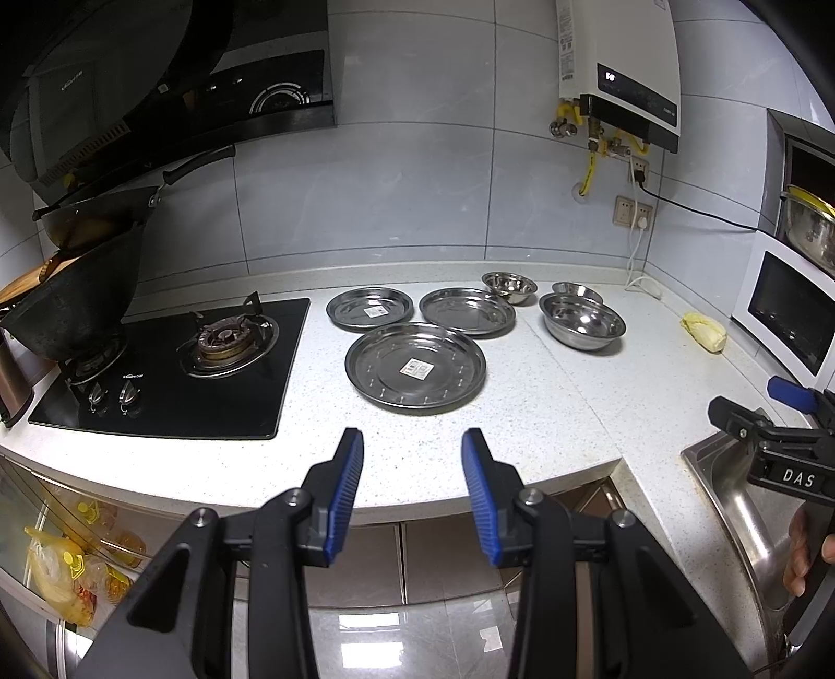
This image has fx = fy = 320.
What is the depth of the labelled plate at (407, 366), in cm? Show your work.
Actual size ≈ 21.0 cm
Opposite edges: (345, 366), (485, 366)
Size in pixels = 485 − 345 = 140 px
Distance from the camera = focal length × actual size ÷ size in pixels = 320 × 21.0 ÷ 140 = 48.0 cm
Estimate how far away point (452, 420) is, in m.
0.40
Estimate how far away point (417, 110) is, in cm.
54.4
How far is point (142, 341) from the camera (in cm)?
54.2
